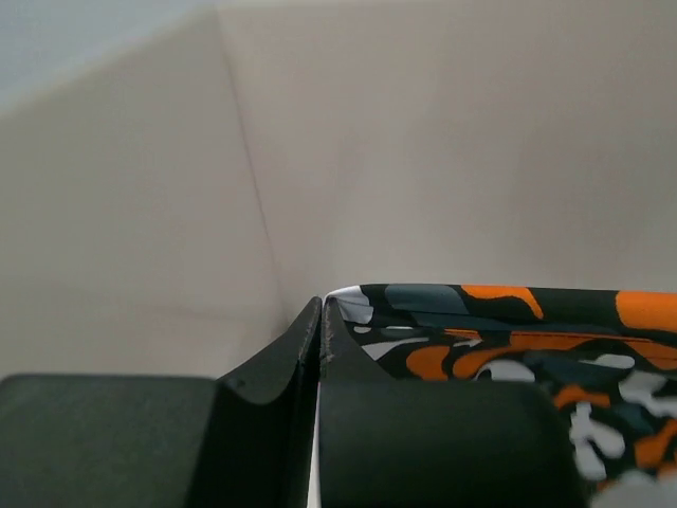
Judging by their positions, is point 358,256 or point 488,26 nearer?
point 488,26

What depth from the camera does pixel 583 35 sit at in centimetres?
39.8

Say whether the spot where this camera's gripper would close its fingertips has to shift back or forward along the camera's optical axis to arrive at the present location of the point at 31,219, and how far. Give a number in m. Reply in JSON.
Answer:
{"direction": "forward", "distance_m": 0.119}

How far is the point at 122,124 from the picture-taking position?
13.23 inches

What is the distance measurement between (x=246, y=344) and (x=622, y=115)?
55.2cm

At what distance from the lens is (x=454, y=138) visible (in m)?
0.491

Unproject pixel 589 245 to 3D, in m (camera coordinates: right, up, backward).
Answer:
(0.325, 0.019, -0.546)

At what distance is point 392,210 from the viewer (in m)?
0.578

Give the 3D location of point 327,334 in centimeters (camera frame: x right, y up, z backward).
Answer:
(-0.4, -1.9, -10.8)

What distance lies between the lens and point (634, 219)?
0.509 metres

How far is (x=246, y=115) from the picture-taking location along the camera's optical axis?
53.1cm

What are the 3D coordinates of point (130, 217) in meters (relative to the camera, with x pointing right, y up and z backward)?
(-0.180, 0.036, -0.354)

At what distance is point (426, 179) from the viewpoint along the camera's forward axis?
53.5 cm

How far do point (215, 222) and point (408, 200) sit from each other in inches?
9.94

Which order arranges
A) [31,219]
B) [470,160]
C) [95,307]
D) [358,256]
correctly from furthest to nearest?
1. [358,256]
2. [470,160]
3. [95,307]
4. [31,219]

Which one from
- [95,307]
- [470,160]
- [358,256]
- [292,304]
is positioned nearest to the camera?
[95,307]

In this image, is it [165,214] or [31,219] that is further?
[165,214]

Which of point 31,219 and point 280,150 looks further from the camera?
point 280,150

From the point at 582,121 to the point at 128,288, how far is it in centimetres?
48.5

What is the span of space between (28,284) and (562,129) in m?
0.511

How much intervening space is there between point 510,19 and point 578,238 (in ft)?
0.947

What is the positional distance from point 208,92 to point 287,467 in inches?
18.33

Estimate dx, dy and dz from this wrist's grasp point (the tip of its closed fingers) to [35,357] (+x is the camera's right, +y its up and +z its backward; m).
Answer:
(-0.198, -0.048, -0.126)

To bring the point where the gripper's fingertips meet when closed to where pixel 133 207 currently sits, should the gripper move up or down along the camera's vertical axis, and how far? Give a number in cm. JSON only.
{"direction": "up", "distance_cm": 6.1}

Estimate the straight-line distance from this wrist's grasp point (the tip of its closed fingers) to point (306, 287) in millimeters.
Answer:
579

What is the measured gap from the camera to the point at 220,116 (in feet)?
1.585

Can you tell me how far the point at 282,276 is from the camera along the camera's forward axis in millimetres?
719
